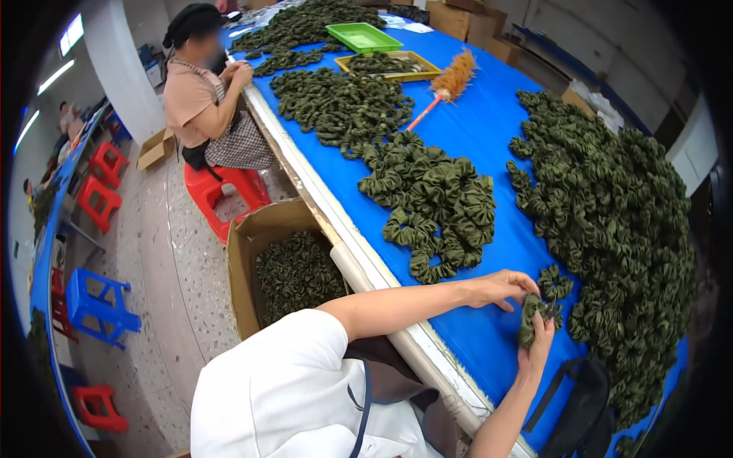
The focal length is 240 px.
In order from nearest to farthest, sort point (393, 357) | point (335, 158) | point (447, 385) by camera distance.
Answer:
point (447, 385)
point (393, 357)
point (335, 158)

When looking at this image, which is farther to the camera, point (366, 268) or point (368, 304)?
point (366, 268)

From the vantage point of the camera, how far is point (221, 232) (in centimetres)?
120.3

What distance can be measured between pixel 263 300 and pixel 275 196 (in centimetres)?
76.0

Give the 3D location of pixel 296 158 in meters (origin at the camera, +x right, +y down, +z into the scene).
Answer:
(-0.187, -0.172, 0.577)

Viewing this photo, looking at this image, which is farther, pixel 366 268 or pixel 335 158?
pixel 335 158

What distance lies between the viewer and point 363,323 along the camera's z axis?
13.66 inches

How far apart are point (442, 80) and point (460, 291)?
0.77 meters

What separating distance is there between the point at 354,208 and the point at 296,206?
18.07 inches

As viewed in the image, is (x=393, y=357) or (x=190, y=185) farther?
(x=190, y=185)

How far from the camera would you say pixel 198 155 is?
0.86 metres

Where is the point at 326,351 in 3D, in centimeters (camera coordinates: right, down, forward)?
(-4.4, 13.5, 22.0)

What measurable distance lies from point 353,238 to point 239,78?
32.49 inches

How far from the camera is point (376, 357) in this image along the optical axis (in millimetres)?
475

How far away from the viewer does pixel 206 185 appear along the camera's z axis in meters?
0.90

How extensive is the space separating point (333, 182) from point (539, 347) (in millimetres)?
557

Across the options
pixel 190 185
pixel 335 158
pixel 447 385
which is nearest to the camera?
pixel 447 385

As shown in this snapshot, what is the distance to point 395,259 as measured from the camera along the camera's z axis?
45.2cm

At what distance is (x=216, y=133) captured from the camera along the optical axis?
0.73 meters

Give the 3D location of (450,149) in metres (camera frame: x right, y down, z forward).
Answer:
(0.231, -0.212, 0.612)

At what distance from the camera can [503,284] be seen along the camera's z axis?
1.115 ft

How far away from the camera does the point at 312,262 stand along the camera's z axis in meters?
0.99

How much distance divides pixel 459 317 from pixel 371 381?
0.748 ft
